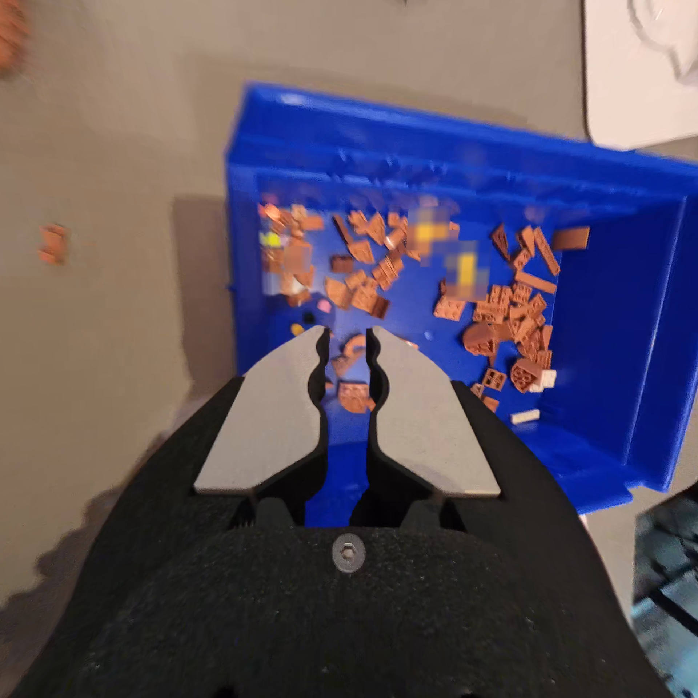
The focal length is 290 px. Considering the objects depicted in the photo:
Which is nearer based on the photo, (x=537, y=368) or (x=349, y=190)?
(x=349, y=190)

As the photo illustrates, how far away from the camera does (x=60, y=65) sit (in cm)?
15.9

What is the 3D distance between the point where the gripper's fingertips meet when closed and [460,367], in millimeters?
157

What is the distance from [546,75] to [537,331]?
0.206 metres

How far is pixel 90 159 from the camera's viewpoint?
170mm

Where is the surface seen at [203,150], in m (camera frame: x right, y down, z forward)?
(-0.091, -0.125, 0.184)

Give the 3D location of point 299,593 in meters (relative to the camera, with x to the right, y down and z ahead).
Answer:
(-0.008, 0.038, 0.045)

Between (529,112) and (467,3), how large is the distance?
0.286 feet

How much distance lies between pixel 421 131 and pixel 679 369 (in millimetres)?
237

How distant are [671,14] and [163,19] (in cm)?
38.8

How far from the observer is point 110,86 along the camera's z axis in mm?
166

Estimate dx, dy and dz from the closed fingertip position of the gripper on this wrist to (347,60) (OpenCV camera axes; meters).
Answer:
(-0.001, -0.183, 0.051)

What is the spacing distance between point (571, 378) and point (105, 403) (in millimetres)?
373

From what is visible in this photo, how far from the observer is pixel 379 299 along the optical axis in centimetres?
22.3

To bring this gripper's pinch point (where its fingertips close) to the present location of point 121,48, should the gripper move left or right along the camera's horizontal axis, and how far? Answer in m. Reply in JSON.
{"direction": "left", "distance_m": 0.127}

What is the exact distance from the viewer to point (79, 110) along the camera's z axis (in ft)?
0.541

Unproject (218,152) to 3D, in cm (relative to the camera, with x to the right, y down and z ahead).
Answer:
(-8.3, -12.5, 18.6)

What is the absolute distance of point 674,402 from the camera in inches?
8.03

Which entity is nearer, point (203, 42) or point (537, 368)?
point (203, 42)

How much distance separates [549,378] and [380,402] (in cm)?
26.1

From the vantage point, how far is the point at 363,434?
25.1cm

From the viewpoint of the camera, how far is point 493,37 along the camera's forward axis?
217 millimetres

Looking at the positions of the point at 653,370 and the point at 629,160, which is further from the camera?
the point at 653,370

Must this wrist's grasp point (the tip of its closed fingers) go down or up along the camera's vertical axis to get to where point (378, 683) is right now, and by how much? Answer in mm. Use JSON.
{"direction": "down", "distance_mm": 51}

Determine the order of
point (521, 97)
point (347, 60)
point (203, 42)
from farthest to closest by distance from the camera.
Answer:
point (521, 97)
point (347, 60)
point (203, 42)

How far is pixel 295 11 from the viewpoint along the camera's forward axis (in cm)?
18.2

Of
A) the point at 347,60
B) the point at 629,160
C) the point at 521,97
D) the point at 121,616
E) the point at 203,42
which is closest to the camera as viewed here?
the point at 121,616
